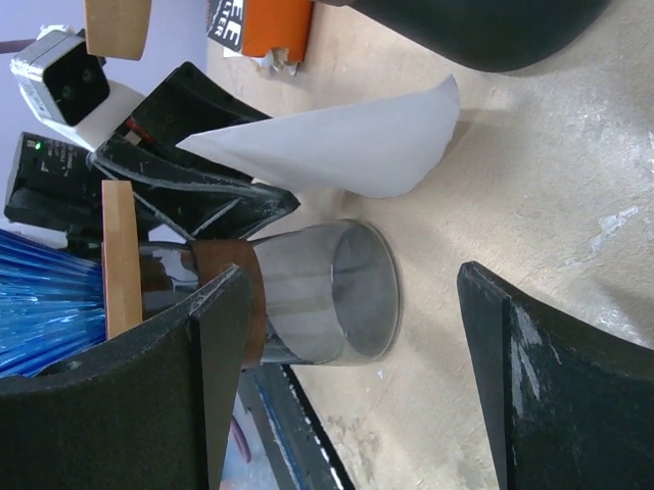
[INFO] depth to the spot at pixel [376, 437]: 27.1 centimetres
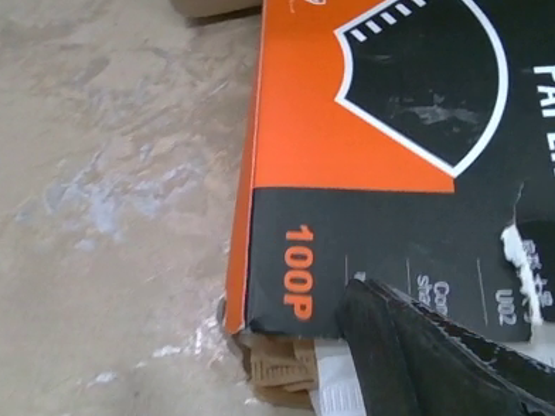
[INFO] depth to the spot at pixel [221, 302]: 21.2 centimetres
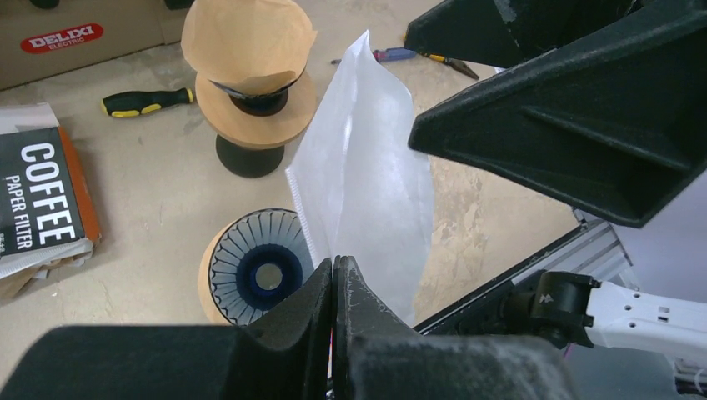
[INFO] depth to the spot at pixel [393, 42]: 63.6 centimetres
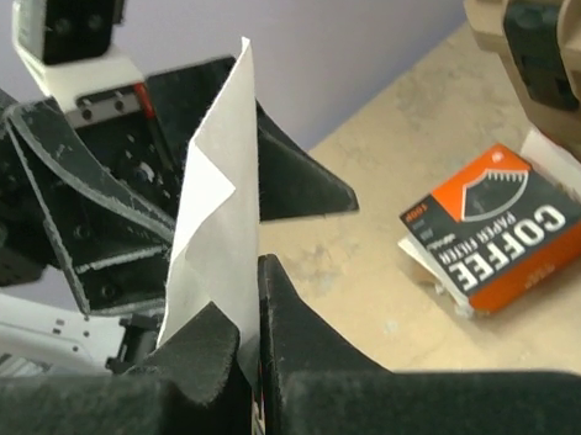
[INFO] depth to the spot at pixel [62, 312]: 54.8 centimetres
